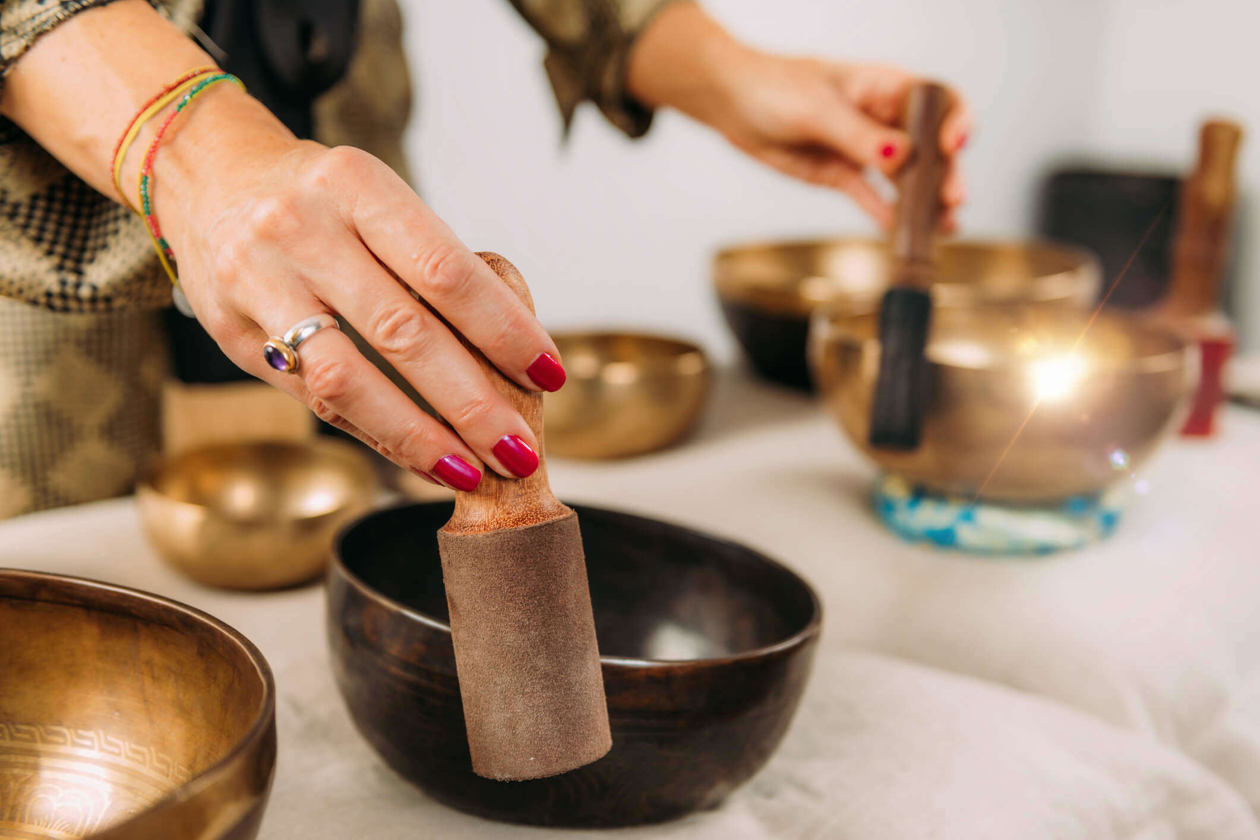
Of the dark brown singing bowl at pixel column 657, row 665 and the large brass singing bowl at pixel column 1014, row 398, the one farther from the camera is the large brass singing bowl.
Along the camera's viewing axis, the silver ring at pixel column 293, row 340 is 46.1 cm out.
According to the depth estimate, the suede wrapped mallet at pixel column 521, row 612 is 44.3 cm from the camera.
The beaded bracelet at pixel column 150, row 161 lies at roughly 50.5 cm from the camera.
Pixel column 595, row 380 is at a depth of 84.1 cm.
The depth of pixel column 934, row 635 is 68.7 cm.
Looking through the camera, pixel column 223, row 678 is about 44.8 cm away.
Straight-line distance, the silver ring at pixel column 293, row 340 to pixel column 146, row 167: 9.3 cm.
